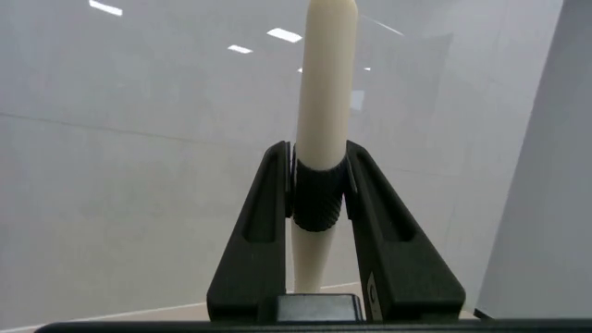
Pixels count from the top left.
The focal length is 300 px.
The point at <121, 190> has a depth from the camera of 605 mm.
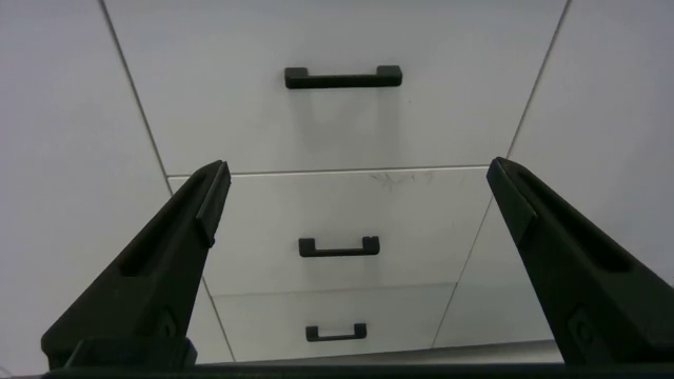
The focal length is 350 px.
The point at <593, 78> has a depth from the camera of 343 mm.
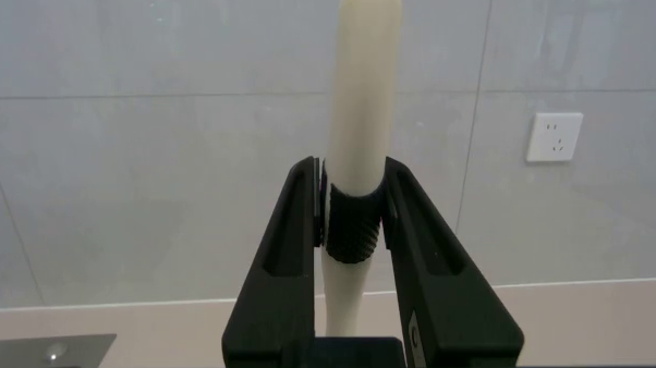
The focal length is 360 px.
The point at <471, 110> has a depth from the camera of 599 mm.
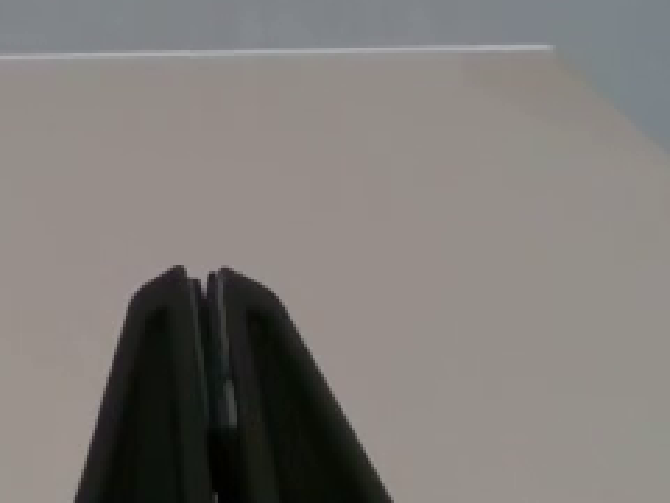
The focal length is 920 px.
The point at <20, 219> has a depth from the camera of 517 mm.
